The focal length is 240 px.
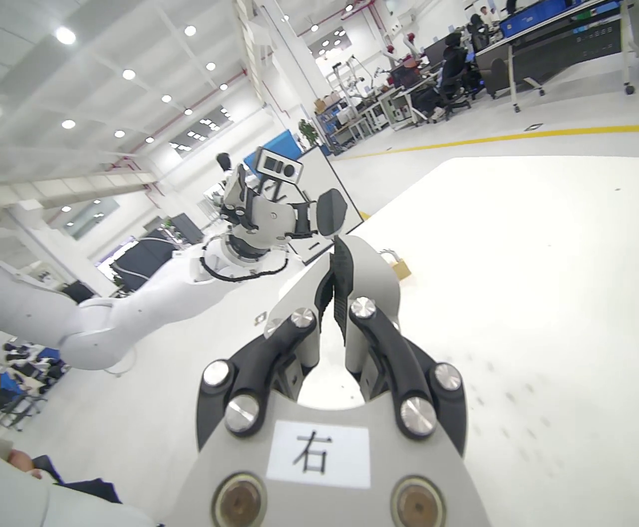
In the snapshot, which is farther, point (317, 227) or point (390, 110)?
point (390, 110)

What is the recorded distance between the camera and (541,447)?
0.506ft

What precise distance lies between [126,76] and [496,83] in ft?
18.795

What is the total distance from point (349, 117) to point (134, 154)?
5.250m

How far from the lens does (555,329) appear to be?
20.8cm

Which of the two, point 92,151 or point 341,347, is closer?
point 341,347

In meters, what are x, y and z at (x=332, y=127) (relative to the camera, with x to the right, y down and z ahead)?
(0.214, -2.998, 5.711)

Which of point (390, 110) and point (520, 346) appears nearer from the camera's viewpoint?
point (520, 346)

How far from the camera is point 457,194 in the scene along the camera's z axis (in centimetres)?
48.2

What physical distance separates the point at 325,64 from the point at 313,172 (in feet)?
18.094

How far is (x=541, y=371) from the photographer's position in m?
0.191

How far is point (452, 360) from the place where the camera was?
0.246m

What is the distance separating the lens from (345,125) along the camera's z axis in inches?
225.21

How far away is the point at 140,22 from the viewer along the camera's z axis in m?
2.881

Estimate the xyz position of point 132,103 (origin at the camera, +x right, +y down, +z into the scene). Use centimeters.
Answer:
(-369.4, -281.1, 419.1)

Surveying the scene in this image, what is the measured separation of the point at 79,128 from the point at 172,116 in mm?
2184

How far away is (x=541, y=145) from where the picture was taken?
1.769 m
